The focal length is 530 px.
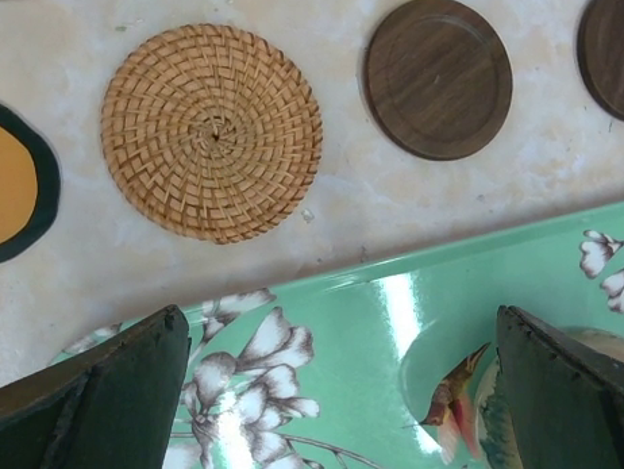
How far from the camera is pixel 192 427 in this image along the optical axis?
0.263 m

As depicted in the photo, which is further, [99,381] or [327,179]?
[327,179]

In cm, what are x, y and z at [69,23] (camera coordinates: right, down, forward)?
(-11.4, -9.9, 25.6)

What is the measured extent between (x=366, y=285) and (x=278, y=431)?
0.292 ft

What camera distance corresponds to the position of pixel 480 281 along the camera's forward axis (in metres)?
0.298

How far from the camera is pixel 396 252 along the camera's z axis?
292 millimetres

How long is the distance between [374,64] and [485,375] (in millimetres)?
176

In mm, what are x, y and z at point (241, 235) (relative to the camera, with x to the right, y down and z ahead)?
(-35, 1, 269)

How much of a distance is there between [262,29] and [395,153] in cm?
9.5

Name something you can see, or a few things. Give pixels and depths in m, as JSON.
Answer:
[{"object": "woven coaster", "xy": [212, 131], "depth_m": 0.266}]

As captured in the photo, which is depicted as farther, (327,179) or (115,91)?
(327,179)

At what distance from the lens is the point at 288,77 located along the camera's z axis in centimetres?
27.4

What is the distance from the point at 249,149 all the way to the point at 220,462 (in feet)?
0.524

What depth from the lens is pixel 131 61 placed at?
0.850 ft

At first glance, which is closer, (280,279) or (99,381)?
(99,381)

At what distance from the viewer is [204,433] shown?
10.40 inches

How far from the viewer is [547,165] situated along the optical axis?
0.313 meters

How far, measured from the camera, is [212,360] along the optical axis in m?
0.266
